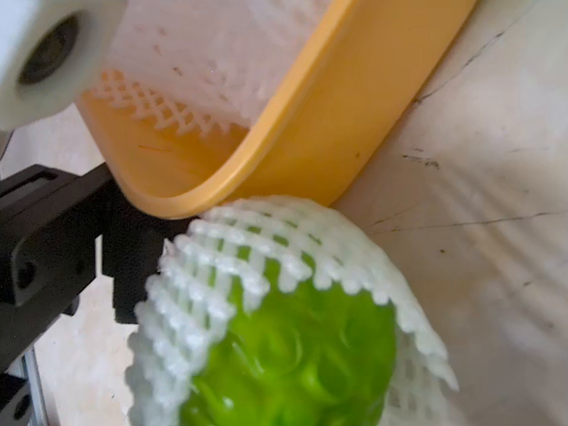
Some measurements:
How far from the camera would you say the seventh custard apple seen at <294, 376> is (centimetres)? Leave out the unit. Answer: 9.2
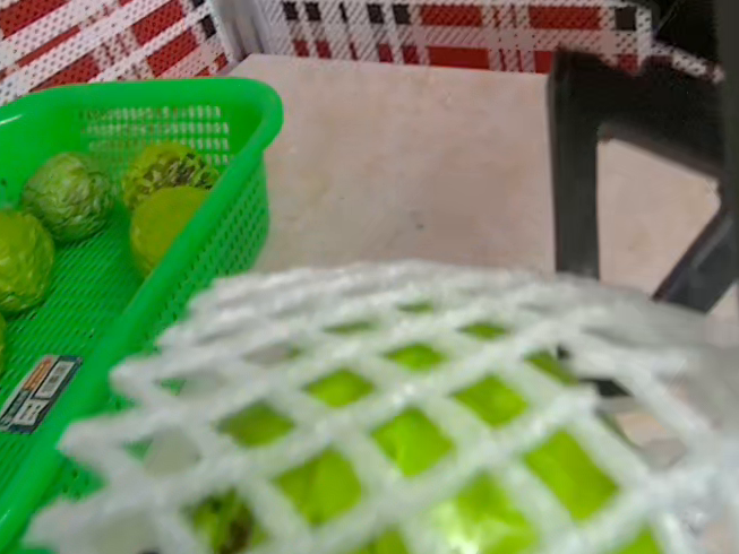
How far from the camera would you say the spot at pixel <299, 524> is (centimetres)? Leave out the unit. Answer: 7.0
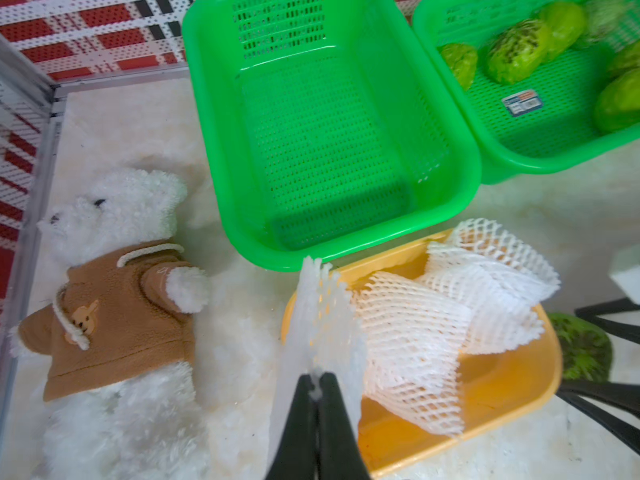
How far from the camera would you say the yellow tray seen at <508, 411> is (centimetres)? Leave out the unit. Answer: 24.0
